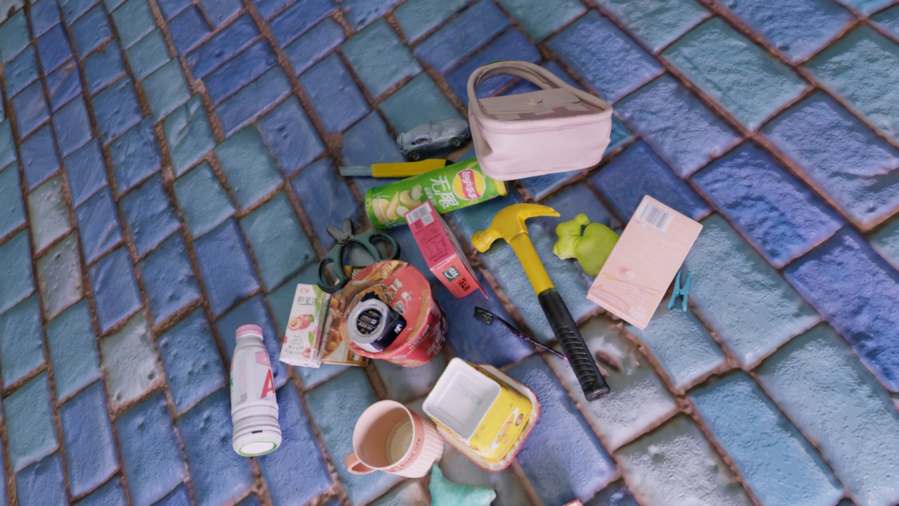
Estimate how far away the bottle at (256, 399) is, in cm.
96.6
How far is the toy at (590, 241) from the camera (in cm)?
88.1
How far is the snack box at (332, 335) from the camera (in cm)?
97.6
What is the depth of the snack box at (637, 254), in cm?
83.1
